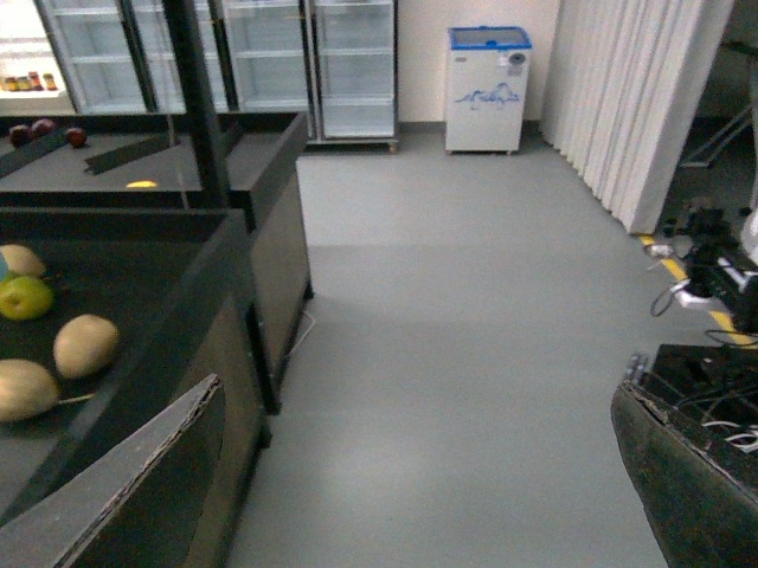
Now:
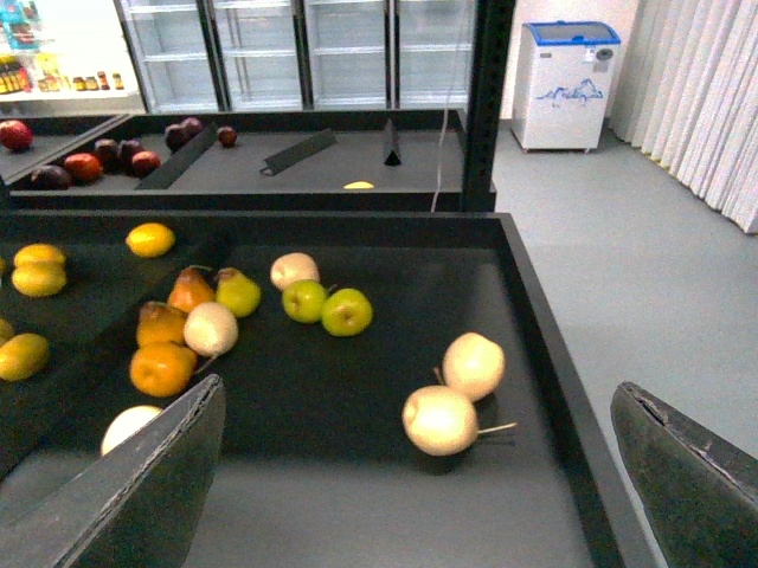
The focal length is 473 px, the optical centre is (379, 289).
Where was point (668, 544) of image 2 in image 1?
on the gripper
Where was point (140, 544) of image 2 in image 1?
on the gripper
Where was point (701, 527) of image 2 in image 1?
on the gripper
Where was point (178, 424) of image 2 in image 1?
on the gripper
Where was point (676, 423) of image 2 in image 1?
on the gripper
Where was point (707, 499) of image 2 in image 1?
on the gripper
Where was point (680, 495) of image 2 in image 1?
on the gripper
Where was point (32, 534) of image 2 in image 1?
on the gripper
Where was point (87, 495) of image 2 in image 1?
on the gripper
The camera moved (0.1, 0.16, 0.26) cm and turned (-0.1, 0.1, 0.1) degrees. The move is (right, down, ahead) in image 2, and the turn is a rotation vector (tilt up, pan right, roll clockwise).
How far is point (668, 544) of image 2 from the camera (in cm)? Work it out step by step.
Match in image 1: it moves with the camera, so can't triangulate
Depth ≈ 8.2 cm
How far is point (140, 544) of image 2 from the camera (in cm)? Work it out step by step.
Match in image 1: it moves with the camera, so can't triangulate
Depth ≈ 7.1 cm
